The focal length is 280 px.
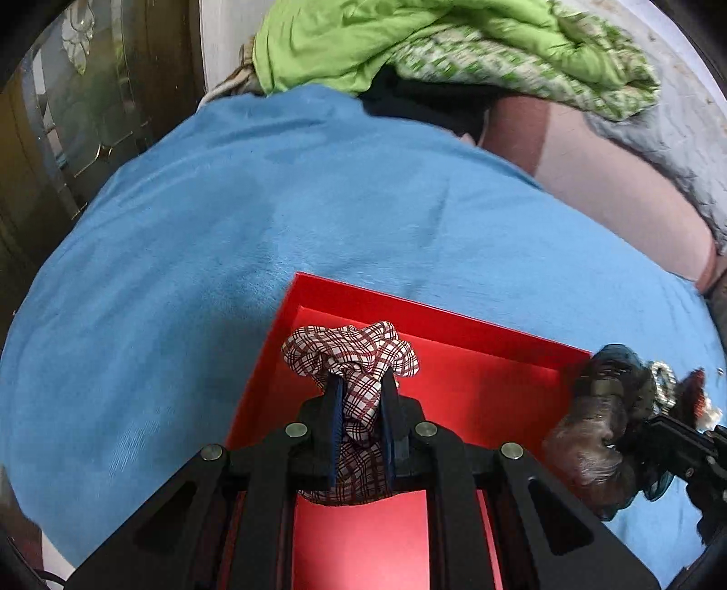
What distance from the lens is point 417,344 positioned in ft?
0.60

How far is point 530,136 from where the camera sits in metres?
0.36

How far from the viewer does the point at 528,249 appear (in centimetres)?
26.9

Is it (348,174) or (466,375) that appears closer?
(466,375)

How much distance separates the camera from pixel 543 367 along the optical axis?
0.609ft

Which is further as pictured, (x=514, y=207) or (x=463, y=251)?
(x=514, y=207)

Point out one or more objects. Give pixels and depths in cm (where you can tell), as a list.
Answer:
- open red box (477, 386): 17.2 cm
- wooden door (68, 135)
- green quilt (432, 41)
- red-and-white plaid scrunchie (355, 351): 11.4 cm
- blue cloth (272, 204): 24.6 cm

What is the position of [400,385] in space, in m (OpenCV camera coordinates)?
(0.025, 0.051, 0.167)

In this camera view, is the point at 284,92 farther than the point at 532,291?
Yes

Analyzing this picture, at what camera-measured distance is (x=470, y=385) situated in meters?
0.17

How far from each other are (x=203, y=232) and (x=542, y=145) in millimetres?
526

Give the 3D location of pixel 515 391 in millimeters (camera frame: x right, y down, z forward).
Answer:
(111, 64, 172)

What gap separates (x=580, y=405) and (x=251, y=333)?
204 millimetres

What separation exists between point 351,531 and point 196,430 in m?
0.11

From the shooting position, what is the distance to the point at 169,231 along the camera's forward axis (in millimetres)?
217

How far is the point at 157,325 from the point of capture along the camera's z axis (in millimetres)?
166

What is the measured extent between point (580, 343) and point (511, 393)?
0.371 feet

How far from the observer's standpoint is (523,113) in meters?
0.34
